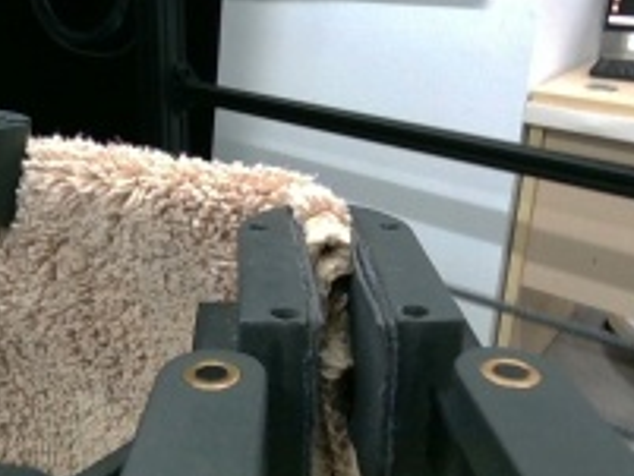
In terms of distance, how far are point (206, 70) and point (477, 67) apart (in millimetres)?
564

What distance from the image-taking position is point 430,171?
1.498m

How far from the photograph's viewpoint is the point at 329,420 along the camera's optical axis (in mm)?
95

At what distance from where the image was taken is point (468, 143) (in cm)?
109.7

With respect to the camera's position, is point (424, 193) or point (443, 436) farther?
point (424, 193)

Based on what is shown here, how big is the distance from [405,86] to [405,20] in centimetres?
13.4

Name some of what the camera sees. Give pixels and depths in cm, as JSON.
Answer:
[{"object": "black frame bar", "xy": [566, 165], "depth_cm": 101.0}, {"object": "towel", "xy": [111, 316], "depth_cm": 16.2}]

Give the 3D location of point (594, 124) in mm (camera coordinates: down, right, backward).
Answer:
(-203, 490, -1258)

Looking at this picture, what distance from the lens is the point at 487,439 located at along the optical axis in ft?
0.208

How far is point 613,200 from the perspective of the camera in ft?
4.373

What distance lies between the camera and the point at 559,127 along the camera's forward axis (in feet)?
4.279

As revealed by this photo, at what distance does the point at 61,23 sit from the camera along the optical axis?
4.543ft

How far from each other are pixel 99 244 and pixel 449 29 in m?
1.301

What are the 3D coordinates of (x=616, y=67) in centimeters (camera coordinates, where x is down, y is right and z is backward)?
(-34.4, 59.9, -142.3)

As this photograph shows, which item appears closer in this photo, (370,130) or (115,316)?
(115,316)

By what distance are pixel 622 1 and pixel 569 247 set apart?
1.934 feet

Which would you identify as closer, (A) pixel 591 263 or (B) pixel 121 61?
(A) pixel 591 263

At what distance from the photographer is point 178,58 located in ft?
4.754
